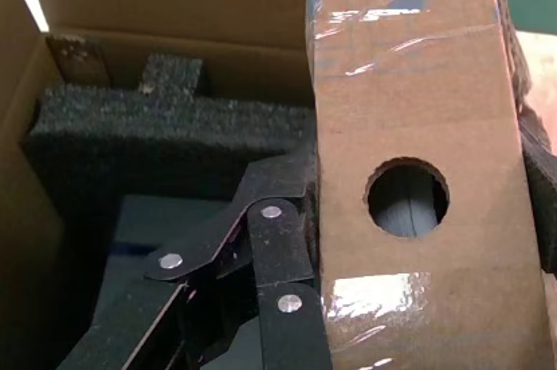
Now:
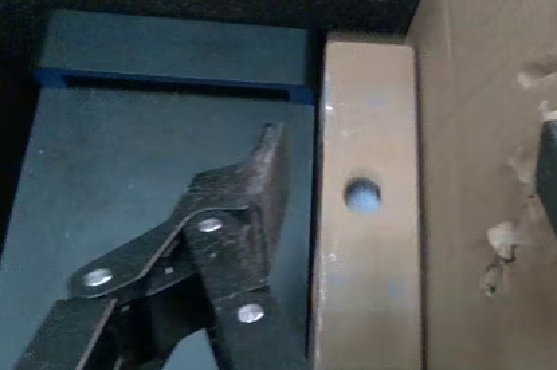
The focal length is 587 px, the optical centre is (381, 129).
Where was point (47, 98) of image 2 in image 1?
[112, 265]
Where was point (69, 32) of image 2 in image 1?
[137, 210]
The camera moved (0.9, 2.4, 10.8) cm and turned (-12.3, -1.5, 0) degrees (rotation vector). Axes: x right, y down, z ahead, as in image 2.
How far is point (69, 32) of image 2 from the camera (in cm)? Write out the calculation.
In image 1: (137, 210)
Lens distortion: small
Corrected for the turn = (137, 210) rotated by (12.3, 1.5, 0) degrees = (156, 83)
Shift in x = 156 - 69 = 87 px
Pixels from centre = 156 - 381 = -225 px
Depth = (focal length * move right - pixels from centre * move ahead) / shift = (587 * 0.9 - (-225) * 10.8) / 87 = (528.3 - (-2430)) / 87 = 2958.3 / 87 = 34.0 cm
